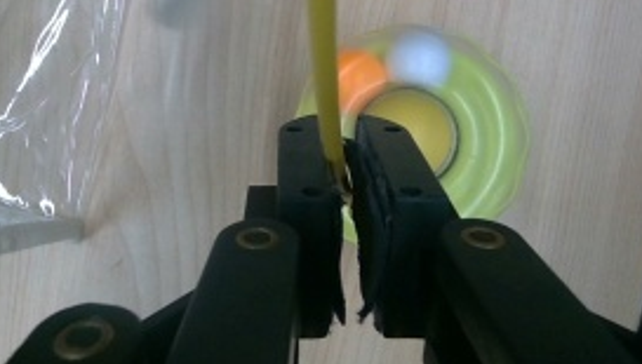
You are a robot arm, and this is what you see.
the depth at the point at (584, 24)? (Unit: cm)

23.5

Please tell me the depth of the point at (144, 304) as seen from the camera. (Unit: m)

0.252

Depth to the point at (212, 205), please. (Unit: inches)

9.7

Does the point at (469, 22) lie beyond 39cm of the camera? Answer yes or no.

no

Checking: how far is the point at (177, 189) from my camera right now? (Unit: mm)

246

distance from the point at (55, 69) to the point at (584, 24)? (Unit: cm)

25.1

